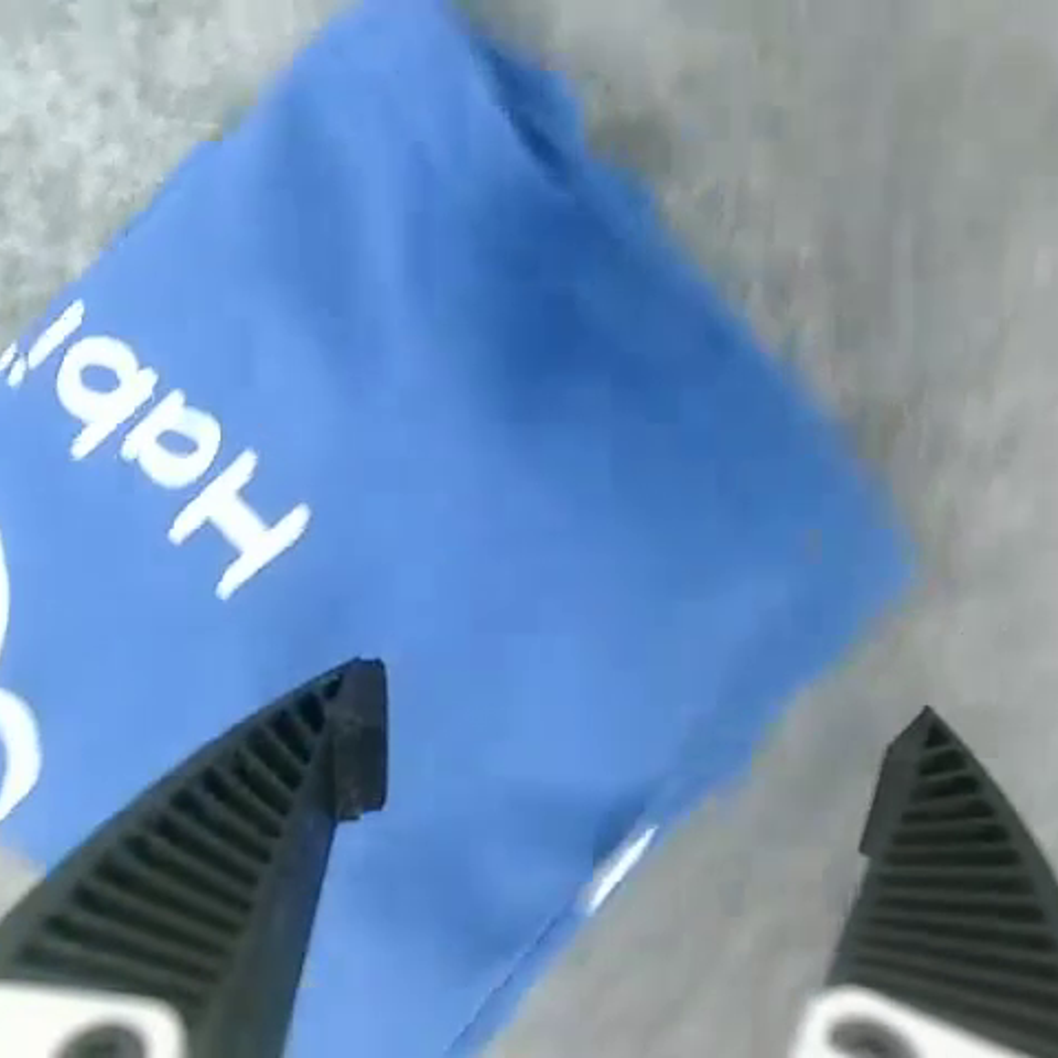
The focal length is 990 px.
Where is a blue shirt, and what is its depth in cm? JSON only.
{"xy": [457, 441], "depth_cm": 19.0}
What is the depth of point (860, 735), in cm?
19.8
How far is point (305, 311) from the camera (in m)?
0.188
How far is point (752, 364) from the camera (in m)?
0.185
